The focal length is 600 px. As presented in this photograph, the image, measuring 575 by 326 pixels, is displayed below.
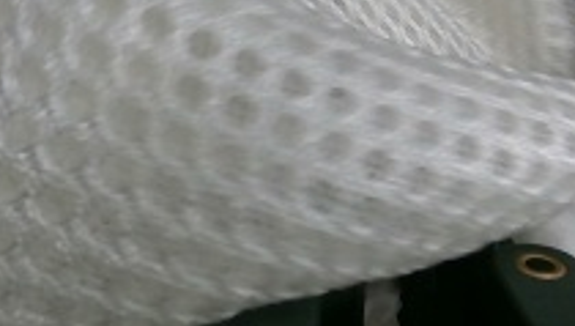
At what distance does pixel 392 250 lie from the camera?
7.0 cm

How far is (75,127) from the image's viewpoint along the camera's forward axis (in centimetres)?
6.6

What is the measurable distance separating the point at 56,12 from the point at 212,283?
0.035 meters

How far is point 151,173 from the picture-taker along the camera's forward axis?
0.065 metres

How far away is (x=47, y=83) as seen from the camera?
6.6cm

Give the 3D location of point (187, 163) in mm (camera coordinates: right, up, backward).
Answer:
(-10, 0, -64)

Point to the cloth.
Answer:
(149, 80)

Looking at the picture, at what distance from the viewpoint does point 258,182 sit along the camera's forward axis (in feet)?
0.209

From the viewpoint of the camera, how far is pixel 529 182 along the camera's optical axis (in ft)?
0.221

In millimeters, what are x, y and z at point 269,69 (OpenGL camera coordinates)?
(-2, 10, -64)

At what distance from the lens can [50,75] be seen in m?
0.066

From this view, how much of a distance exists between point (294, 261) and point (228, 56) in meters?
0.024

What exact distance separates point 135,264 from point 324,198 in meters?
0.023

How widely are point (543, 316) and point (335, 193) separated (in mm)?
27

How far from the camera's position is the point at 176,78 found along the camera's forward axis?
64 mm
